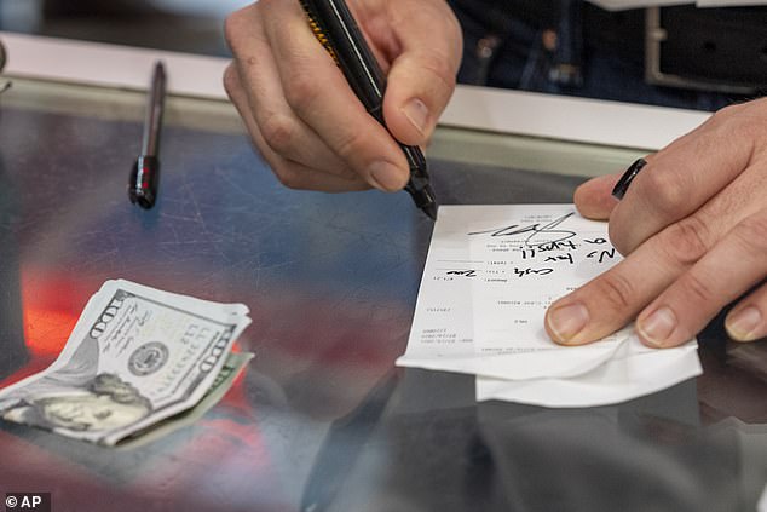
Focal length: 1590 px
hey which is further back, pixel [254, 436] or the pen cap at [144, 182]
pen cap at [144, 182]
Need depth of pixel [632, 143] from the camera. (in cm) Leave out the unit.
102.2
